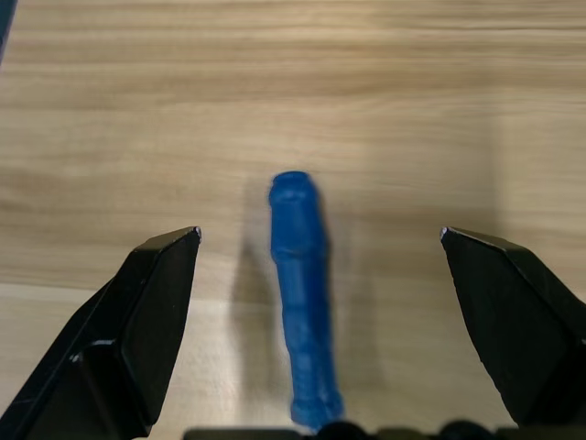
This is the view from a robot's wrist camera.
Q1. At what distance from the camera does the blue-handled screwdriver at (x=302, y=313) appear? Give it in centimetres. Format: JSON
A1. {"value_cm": 12.8}

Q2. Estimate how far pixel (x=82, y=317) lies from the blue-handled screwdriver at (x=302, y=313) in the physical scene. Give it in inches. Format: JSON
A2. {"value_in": 3.0}

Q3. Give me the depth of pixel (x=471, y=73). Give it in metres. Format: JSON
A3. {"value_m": 0.151}

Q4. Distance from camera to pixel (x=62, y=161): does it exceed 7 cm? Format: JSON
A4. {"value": true}

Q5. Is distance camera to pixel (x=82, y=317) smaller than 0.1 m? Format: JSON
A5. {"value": true}

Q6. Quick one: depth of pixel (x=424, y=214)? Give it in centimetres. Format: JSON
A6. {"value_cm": 13.7}

